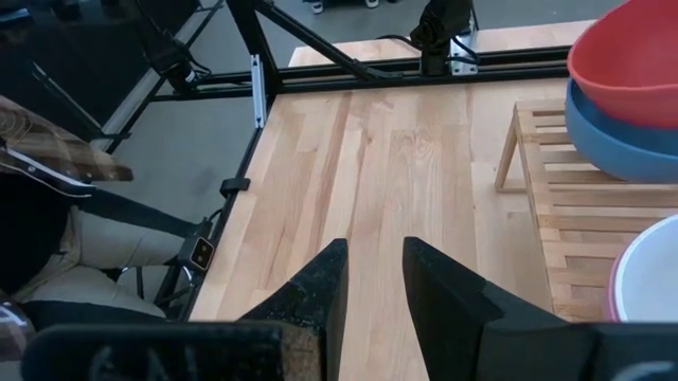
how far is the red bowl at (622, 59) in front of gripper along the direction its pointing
24 centimetres.
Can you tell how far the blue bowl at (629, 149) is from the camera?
27 centimetres.
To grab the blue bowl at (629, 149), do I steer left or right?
Right.
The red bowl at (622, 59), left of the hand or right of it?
Right.
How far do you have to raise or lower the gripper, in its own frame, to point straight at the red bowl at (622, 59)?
6 centimetres up.
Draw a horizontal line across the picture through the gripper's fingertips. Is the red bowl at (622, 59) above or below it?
Above.
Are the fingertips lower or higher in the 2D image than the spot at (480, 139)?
Lower.
